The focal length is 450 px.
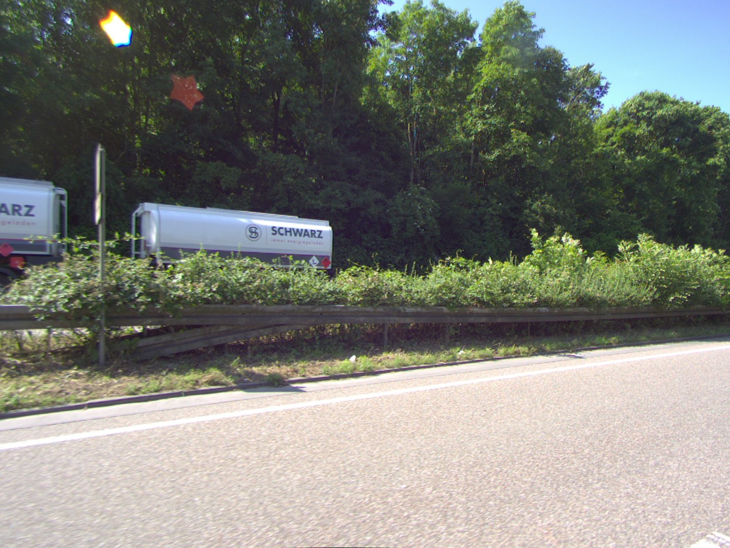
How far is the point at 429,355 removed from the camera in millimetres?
7687

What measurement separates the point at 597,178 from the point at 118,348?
2095 inches

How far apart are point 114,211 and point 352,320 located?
9500 millimetres

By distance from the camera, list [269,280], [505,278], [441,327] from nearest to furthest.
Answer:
[269,280]
[441,327]
[505,278]

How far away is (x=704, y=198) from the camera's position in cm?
5094

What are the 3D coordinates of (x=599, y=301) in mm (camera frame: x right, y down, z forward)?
(5621, 629, 11058)

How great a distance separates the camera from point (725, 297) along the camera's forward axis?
1464 cm

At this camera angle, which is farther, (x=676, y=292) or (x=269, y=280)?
(x=676, y=292)

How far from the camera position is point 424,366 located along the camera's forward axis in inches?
288

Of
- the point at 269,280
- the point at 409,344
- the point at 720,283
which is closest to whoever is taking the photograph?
the point at 269,280

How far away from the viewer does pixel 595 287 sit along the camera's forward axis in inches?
437

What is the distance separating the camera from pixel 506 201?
3426cm

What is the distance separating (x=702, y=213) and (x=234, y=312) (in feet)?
197

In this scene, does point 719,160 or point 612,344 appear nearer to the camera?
point 612,344

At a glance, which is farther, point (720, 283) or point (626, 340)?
point (720, 283)

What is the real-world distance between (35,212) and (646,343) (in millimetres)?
15158

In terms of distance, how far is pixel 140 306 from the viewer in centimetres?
611

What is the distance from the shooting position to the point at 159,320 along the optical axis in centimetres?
638

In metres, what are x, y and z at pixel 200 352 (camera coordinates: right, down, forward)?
(-2.55, 1.17, 6.83)

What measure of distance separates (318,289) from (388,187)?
22.8 m

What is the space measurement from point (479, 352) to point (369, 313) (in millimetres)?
2135

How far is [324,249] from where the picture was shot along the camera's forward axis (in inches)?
618

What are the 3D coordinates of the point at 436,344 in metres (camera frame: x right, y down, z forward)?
(1.32, 1.26, 8.47)
